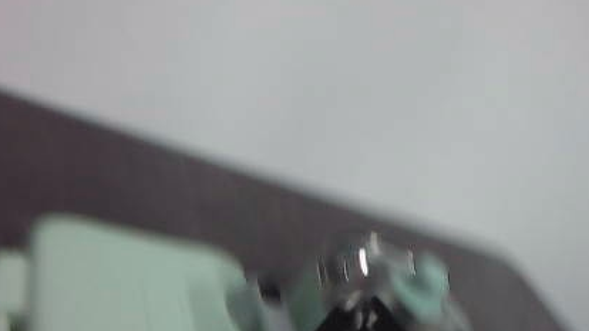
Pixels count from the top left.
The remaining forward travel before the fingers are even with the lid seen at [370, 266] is 38 cm.
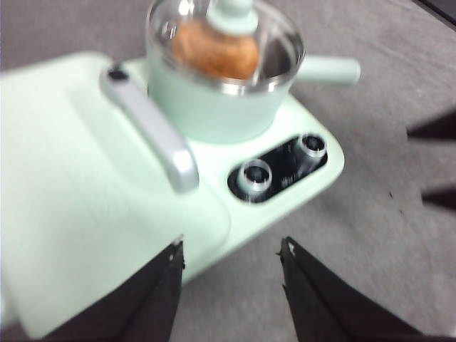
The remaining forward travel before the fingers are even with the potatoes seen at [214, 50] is 25 cm.
